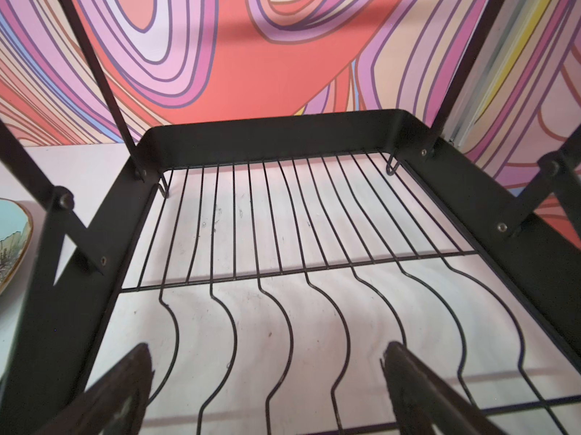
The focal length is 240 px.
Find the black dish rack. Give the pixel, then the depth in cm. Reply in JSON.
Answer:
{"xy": [269, 131], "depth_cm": 26.3}

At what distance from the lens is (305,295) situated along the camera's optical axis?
0.18 meters

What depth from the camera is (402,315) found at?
0.17 m

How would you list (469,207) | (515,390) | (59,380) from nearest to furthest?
(59,380), (515,390), (469,207)

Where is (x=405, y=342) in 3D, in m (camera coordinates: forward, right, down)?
(0.161, 0.071, 0.073)

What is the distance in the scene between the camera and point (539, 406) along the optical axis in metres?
0.14

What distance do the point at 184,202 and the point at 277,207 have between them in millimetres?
101

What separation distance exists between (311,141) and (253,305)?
0.594 feet

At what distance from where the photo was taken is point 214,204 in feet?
0.79

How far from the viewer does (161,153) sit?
0.25 m

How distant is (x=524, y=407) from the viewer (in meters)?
0.14

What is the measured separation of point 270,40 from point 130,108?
0.24 meters

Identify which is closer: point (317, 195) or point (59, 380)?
point (59, 380)

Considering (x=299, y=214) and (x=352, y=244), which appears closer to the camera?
(x=352, y=244)

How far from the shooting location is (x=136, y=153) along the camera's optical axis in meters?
0.21

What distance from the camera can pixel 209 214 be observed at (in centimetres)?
23.4

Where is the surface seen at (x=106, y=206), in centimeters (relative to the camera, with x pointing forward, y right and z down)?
(16.6, -13.5, -0.8)

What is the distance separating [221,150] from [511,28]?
14.98 inches
